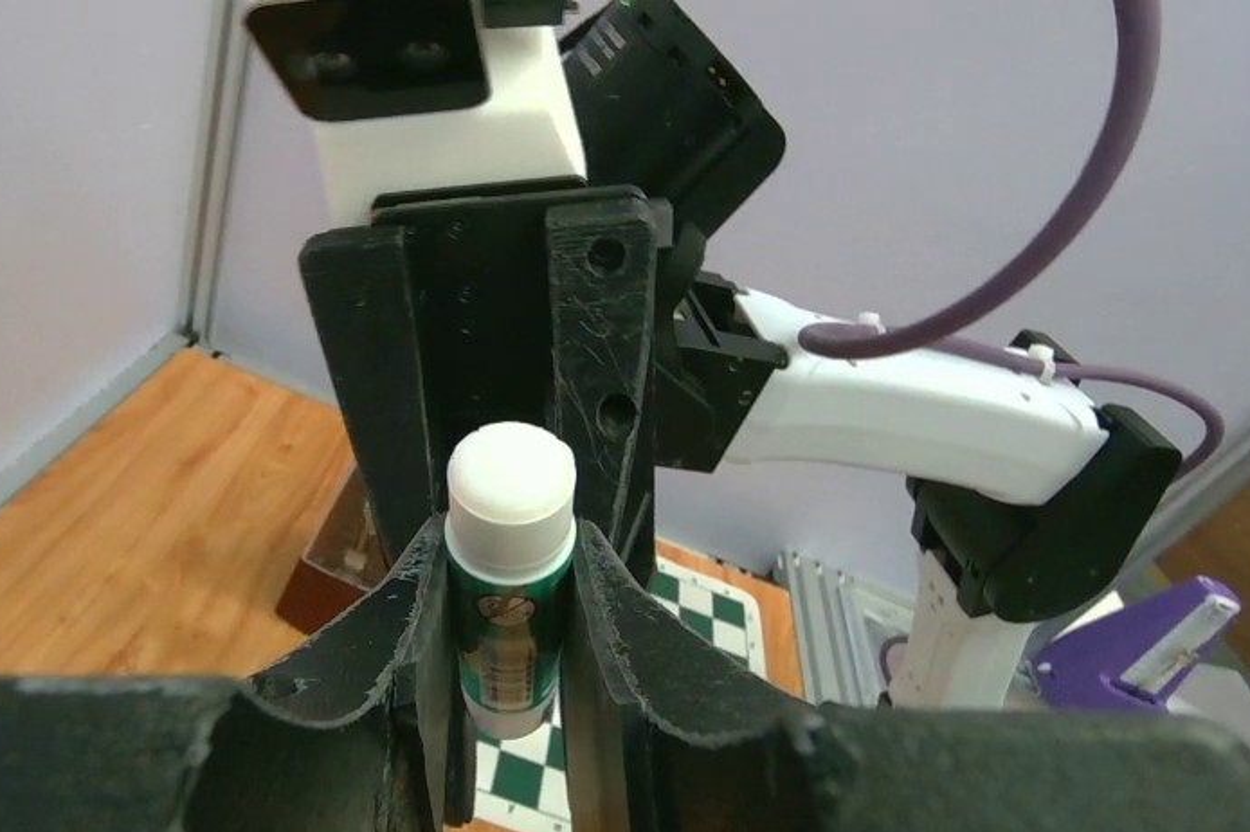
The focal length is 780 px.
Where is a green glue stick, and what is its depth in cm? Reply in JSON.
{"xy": [508, 526], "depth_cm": 10.1}
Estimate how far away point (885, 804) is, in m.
0.032
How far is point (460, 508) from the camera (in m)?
0.103
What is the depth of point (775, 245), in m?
0.727
